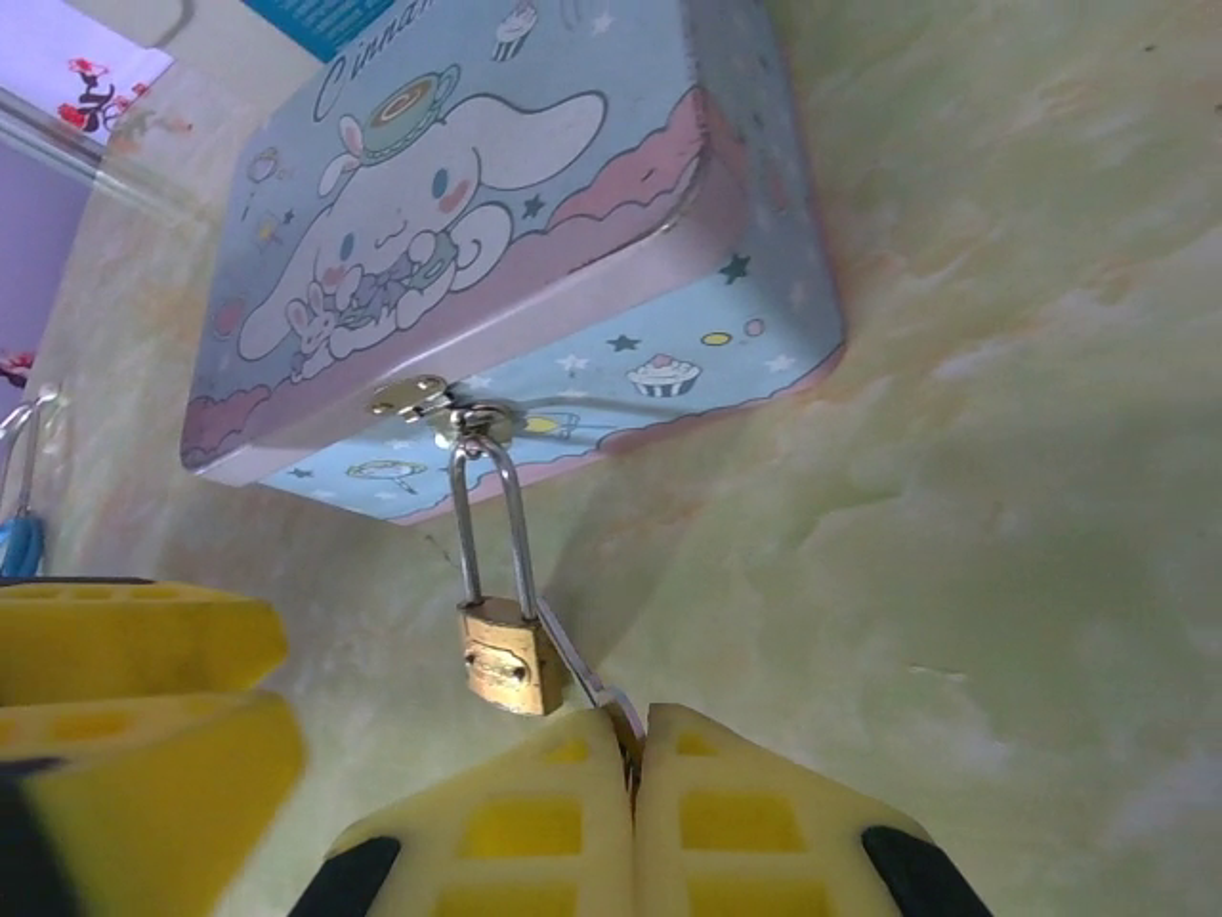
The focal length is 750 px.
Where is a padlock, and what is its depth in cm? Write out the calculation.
Pixel: (516, 669)
Opposite edges: (475, 432), (522, 713)
Size in pixels = √((522 − 475)² + (713 − 432)²) = 285 px
Physical size ≈ 7.4 cm
Distance from the camera = focal length × physical size / size in pixels = 750 × 7.4 / 285 = 19.5 cm
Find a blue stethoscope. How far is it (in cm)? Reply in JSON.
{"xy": [23, 535], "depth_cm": 47.1}
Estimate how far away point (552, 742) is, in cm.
8.2
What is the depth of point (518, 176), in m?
0.154
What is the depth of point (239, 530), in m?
0.331
